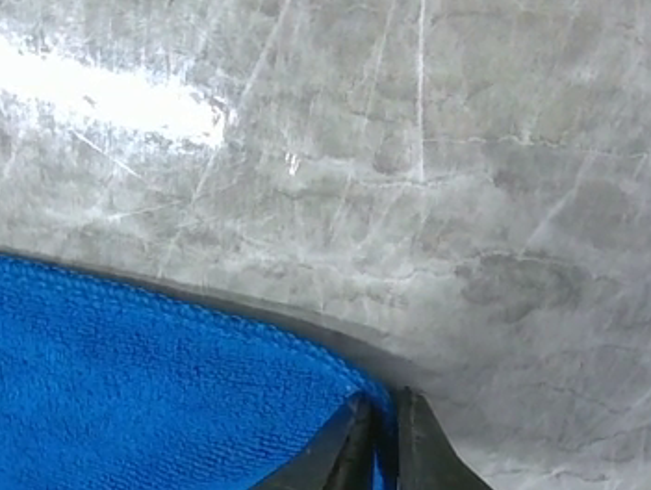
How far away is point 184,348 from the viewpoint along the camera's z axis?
0.483 feet

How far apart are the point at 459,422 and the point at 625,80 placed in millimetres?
74

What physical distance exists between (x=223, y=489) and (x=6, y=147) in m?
0.08

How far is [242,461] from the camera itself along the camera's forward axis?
158 millimetres

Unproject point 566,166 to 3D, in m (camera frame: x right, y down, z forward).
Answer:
(0.040, -0.013, 0.118)

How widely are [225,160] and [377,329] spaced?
0.04 metres

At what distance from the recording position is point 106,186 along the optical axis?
13.6cm

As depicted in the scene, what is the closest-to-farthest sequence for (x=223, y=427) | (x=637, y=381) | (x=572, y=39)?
1. (x=572, y=39)
2. (x=637, y=381)
3. (x=223, y=427)

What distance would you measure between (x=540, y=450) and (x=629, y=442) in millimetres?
18

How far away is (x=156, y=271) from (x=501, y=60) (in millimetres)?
74

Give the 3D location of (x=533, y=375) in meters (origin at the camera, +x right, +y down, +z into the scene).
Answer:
(0.040, 0.025, 0.137)

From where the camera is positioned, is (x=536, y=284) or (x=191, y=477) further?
(x=191, y=477)

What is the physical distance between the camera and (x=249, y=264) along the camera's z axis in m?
0.14

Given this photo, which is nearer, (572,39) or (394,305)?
(572,39)

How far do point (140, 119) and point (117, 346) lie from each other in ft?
0.15

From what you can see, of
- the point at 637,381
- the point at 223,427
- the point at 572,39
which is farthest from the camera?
the point at 223,427

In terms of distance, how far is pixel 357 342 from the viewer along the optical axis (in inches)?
5.57

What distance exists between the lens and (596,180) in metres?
0.12

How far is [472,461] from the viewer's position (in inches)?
5.90

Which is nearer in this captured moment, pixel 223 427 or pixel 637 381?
pixel 637 381

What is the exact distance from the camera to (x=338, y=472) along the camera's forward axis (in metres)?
0.11

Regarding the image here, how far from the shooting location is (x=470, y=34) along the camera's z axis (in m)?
0.11

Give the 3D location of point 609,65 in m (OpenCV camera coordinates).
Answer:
(0.043, -0.027, 0.110)
